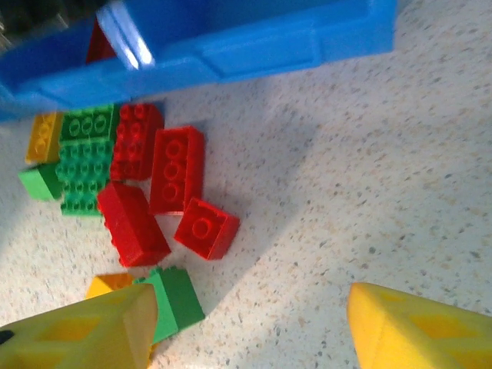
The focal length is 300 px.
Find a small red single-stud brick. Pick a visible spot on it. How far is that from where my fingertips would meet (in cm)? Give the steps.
Where the fingertips would meet: at (251, 299), depth ≈ 9.3 cm
Small red single-stud brick: at (207, 230), depth ≈ 19.6 cm
Forward = object depth − fingertip depth = 19.6 − 9.3 = 10.3 cm
Right of the fingertips ≈ -2.7 cm
Down from the fingertips ≈ -0.7 cm
Total distance = √(forward² + right² + down²) = √(10.3² + (-2.7)² + (-0.7)²) = 10.7 cm
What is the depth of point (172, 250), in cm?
23.0
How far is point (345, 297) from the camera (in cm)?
17.7
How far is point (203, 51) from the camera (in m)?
0.18
